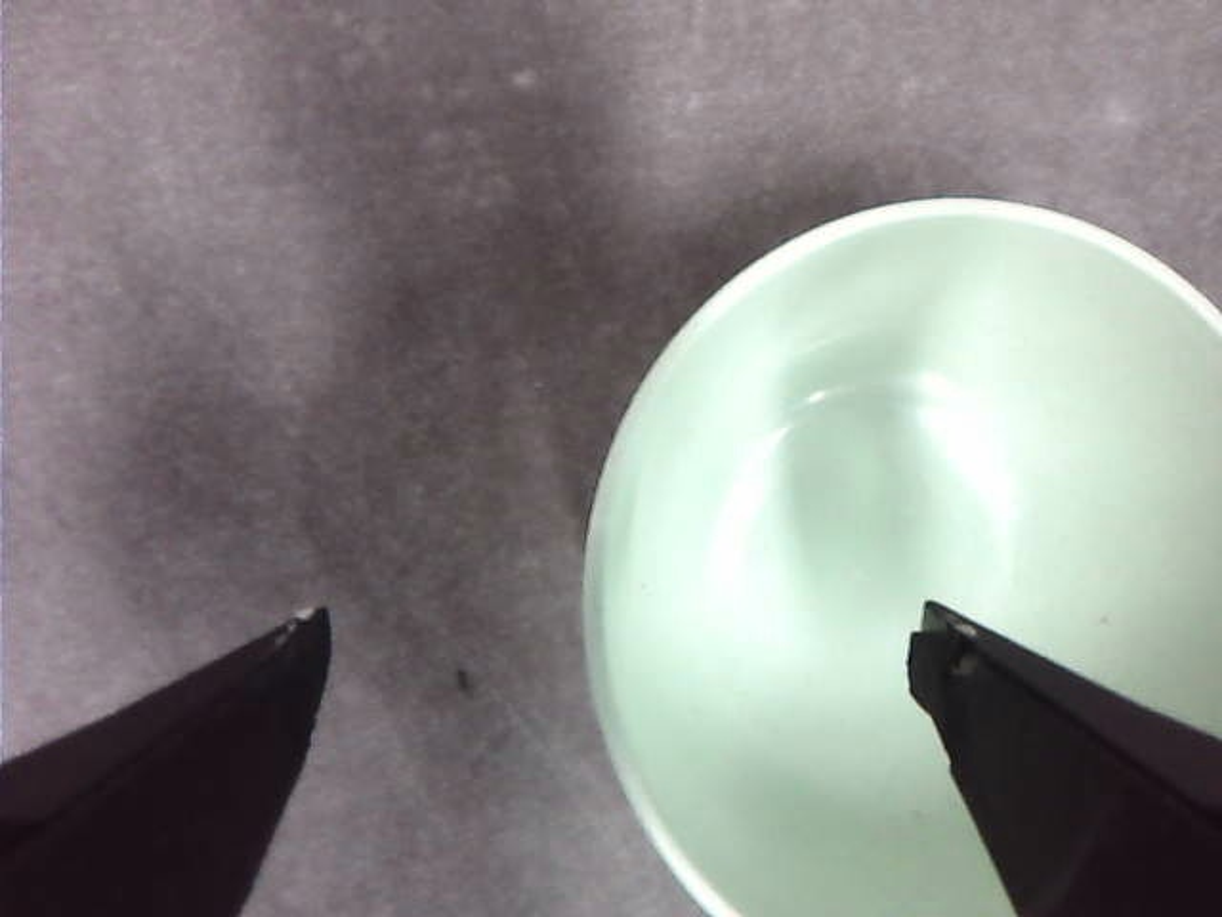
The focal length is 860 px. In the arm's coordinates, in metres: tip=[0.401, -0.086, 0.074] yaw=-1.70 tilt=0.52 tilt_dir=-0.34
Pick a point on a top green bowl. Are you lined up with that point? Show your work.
Top green bowl: at (951, 402)
Where the gripper would land: (617, 632)
Error right in the image ~ 0.080 m
Error up in the image ~ 0.049 m
Image right, in the arm's axes = (cos(yaw), sin(yaw)) = (cos(-1.70), sin(-1.70)) = (-0.129, -0.992)
Image up, in the arm's axes = (-sin(yaw), cos(yaw)) = (0.992, -0.129)
Move = error right * image right + error up * image up = 0.080 * (-0.129, -0.992) + 0.049 * (0.992, -0.129) = (0.038, -0.086) m
Target = tip + move = (0.401, -0.086) + (0.038, -0.086) = (0.439, -0.172) m
Distance to move = sqrt(0.038**2 + (-0.086)**2) = 0.094 m
Lined up (within 0.02 m)? 0.094 >= 0.02, so no
